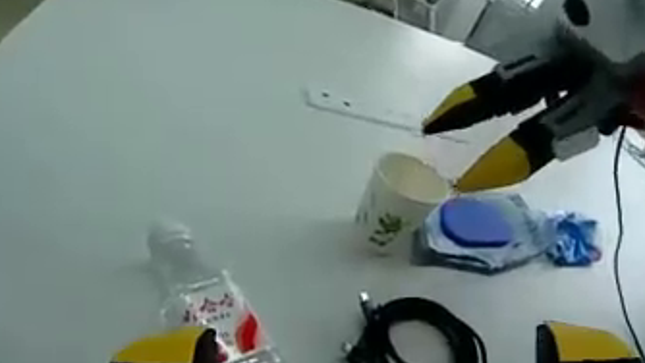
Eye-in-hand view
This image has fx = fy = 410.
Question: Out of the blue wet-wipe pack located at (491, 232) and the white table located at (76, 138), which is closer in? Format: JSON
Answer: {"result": "white table"}

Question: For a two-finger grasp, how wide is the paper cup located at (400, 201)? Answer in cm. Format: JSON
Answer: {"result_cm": 6}

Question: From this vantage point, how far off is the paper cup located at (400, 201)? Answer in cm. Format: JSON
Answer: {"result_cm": 34}

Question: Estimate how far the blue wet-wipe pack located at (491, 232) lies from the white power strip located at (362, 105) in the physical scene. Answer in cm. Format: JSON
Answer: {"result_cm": 27}

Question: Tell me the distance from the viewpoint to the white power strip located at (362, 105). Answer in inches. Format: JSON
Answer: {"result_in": 24}

